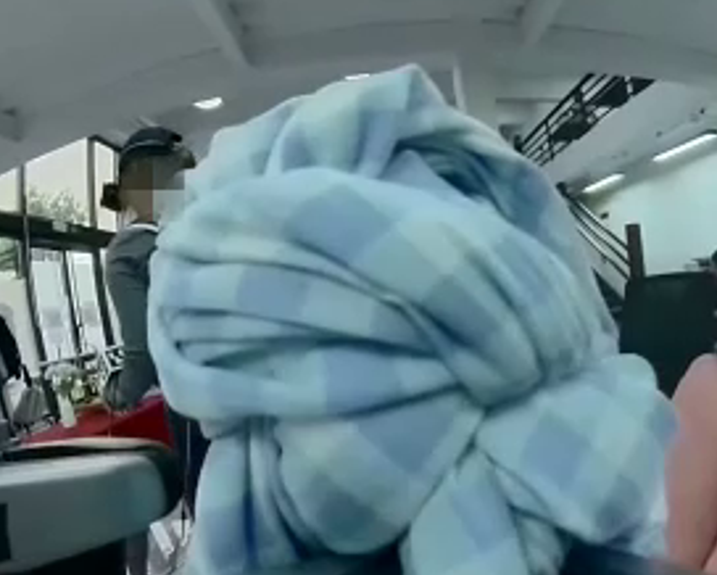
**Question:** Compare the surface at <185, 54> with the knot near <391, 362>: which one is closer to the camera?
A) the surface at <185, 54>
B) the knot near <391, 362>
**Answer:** B

